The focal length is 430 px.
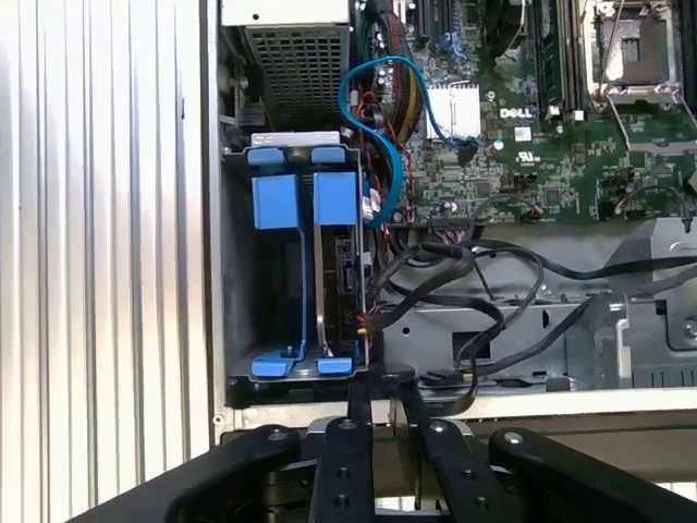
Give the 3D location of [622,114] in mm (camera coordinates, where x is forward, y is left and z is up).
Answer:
(358, -230, 128)

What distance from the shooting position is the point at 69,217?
1.167 feet

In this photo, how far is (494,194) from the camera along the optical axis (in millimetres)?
354

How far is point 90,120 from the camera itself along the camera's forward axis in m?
0.36

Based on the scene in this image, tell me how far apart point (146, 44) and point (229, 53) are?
19.9 cm

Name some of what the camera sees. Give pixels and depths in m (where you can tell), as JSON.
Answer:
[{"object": "blue cable", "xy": [391, 159]}, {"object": "disk", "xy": [340, 272], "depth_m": 0.217}, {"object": "green motherboard", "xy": [524, 153], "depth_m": 0.355}]

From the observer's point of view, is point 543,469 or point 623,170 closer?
point 543,469

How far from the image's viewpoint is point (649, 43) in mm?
358

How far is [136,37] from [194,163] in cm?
12.2

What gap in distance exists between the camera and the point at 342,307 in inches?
8.42

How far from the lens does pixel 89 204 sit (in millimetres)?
357

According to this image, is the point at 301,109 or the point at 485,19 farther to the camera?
the point at 485,19

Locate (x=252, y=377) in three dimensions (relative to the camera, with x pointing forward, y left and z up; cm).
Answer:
(21.1, 4.7, -5.4)

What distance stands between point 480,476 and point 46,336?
0.38 metres

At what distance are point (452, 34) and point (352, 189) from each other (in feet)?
0.71

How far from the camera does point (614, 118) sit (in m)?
0.35

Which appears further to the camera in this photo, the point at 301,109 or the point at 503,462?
the point at 301,109

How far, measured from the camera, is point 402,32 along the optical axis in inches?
11.30
